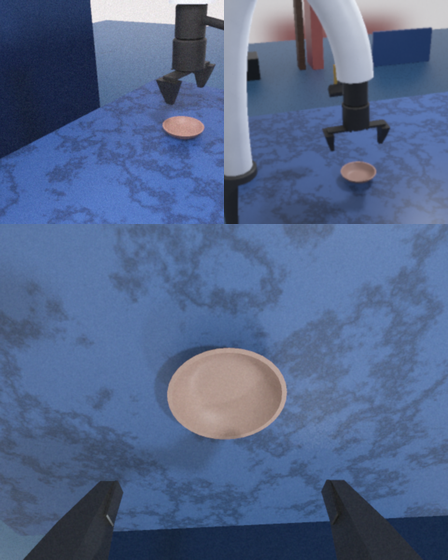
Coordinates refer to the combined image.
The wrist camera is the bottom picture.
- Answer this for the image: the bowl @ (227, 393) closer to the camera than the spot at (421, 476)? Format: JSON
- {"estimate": true}
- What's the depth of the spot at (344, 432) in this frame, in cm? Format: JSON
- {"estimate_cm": 23}
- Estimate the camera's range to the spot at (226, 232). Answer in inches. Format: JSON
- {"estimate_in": 5}
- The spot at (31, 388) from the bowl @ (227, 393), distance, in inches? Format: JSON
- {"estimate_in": 5}
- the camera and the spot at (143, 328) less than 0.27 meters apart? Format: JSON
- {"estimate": true}
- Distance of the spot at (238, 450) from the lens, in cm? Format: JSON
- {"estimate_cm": 24}
